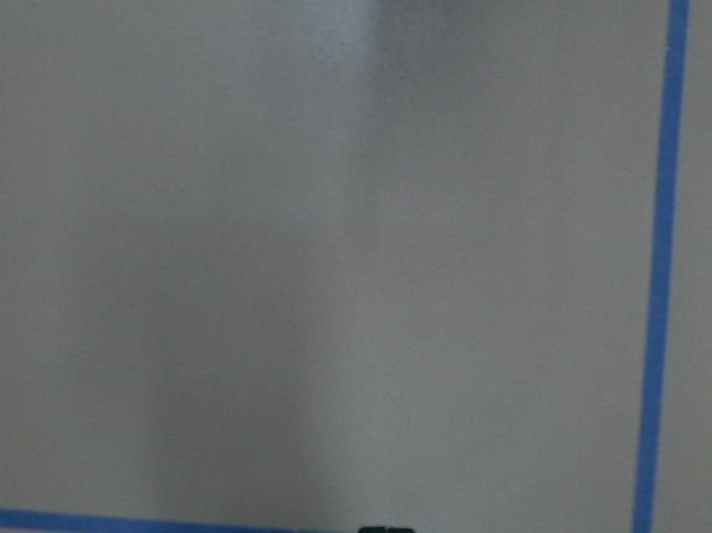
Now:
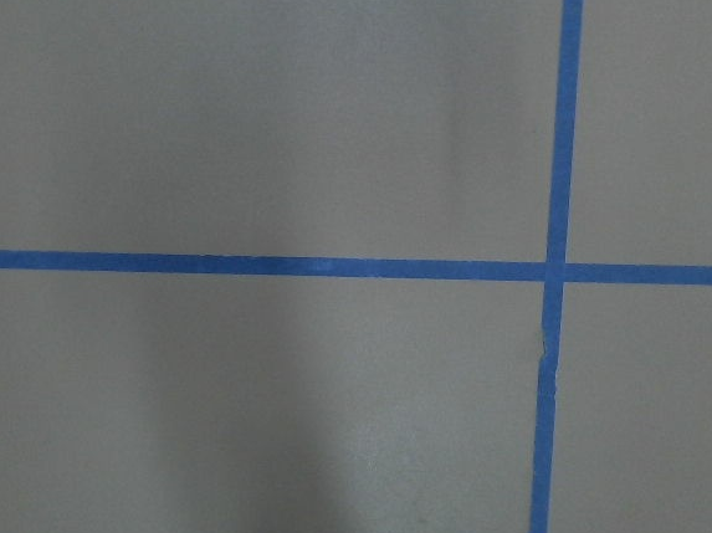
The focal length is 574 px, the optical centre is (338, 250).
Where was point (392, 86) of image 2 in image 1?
[475, 362]
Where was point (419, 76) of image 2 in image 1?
[503, 354]
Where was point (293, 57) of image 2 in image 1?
[376, 329]
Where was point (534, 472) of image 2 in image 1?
out of view
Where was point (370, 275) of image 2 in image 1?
out of view
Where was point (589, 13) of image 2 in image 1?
[675, 299]
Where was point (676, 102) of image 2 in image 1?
out of view
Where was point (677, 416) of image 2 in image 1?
out of view
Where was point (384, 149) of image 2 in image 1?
[466, 426]
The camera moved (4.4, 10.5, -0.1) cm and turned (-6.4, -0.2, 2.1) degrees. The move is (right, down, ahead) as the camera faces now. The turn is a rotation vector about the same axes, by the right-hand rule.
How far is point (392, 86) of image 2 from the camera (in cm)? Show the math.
Same point in image 1: (475, 362)
Lens distortion: small
Corrected for the turn = (475, 362) rotated by (6.4, 0.2, -2.1) degrees = (478, 292)
Shift in y = 292 − 86 = 206 px
Pixels from centre = 292 − 250 = 42 px
Depth = (focal length × move down − pixels from centre × move ahead) / shift = (574 × 10.5 − 42 × (-0.1)) / 206 = (6027 − (-4.2)) / 206 = 6031.2 / 206 = 29.3 cm
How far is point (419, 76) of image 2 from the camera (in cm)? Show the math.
Same point in image 1: (503, 354)
Lens distortion: small
Corrected for the turn = (503, 354) rotated by (6.4, 0.2, -2.1) degrees = (505, 283)
Shift in y = 283 − 76 = 207 px
Pixels from centre = 283 − 250 = 33 px
Depth = (focal length × move down − pixels from centre × move ahead) / shift = (574 × 10.5 − 33 × (-0.1)) / 207 = (6027 − (-3.3)) / 207 = 6030.3 / 207 = 29.1 cm
